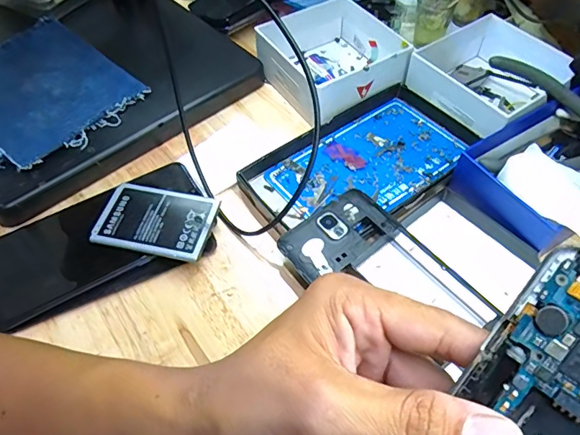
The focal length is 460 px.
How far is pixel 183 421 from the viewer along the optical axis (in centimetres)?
17.1

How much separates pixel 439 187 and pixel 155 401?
24.4 cm

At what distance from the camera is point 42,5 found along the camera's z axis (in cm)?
46.9

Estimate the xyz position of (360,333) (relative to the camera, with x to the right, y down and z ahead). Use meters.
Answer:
(0.027, 0.044, 0.175)

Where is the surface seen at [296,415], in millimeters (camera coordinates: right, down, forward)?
(2, 65, 149)

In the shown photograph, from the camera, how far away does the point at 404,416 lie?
0.147 metres

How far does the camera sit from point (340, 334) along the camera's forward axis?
6.83 inches

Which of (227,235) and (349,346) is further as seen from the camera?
(227,235)

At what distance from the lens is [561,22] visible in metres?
0.426

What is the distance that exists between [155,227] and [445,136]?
243mm

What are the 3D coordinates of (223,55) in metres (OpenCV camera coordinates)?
(-0.068, -0.167, 0.469)

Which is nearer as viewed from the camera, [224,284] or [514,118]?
[224,284]

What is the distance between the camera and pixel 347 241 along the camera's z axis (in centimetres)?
30.2

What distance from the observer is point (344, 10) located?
0.449 meters

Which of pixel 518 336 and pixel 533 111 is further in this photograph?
pixel 533 111

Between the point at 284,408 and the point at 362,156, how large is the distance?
250mm

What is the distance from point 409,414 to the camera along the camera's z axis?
0.148 m

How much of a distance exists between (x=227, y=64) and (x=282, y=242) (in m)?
0.243

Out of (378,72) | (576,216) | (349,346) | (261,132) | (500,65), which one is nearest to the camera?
(349,346)

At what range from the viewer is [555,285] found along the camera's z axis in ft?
0.487

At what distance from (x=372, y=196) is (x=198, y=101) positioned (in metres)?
0.173

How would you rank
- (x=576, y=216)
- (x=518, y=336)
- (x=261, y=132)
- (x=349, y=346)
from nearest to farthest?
(x=518, y=336) < (x=349, y=346) < (x=576, y=216) < (x=261, y=132)

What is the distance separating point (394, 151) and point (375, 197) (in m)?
0.054
